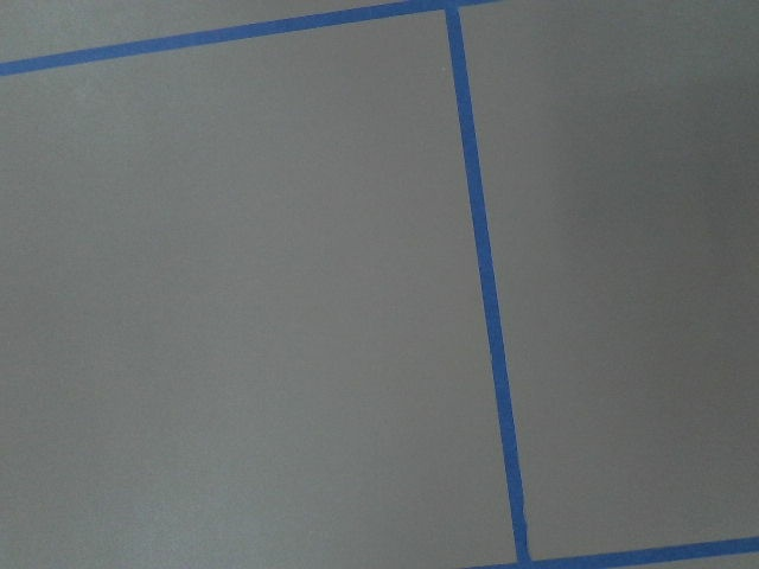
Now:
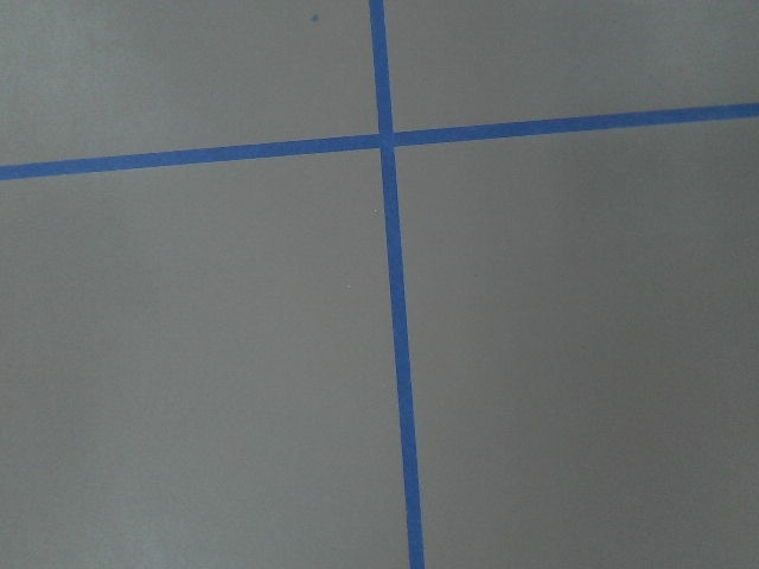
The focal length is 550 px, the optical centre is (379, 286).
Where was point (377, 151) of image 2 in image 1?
[442, 14]
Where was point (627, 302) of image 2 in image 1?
[697, 145]
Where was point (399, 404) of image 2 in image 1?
[476, 256]
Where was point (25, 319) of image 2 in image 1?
[111, 194]
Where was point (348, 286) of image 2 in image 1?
[420, 144]
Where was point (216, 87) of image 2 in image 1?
out of view
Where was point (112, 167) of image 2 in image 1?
[187, 44]
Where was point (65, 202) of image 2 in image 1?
[144, 80]
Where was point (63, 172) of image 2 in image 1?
[140, 52]
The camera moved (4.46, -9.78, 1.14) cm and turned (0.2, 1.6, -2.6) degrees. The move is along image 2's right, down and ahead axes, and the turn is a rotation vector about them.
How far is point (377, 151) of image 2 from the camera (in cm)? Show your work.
Match in image 1: (442, 14)
Lens distortion: small
With the camera's turn undone = (442, 14) rotated by (-0.2, -1.6, 2.6) degrees = (439, 20)
Shift in y = 20 - 151 = -131 px
Pixels from centre = 20 - 286 = -266 px
Depth = (focal length · move down - pixels from centre · move ahead) / shift = (550 · (-9.78) - (-266) · 1.14) / (-131) = (-5379 - (-303.24)) / (-131) = -5075.76 / (-131) = 38.7 cm
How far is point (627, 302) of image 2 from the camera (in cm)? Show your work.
Match in image 1: (697, 145)
Lens distortion: small
With the camera's turn undone = (697, 145) rotated by (-0.2, -1.6, 2.6) degrees = (682, 163)
Shift in y = 163 - 302 = -139 px
Pixels from centre = 163 - 286 = -123 px
Depth = (focal length · move down - pixels from centre · move ahead) / shift = (550 · (-9.78) - (-123) · 1.14) / (-139) = (-5379 - (-140.22)) / (-139) = -5238.78 / (-139) = 37.7 cm
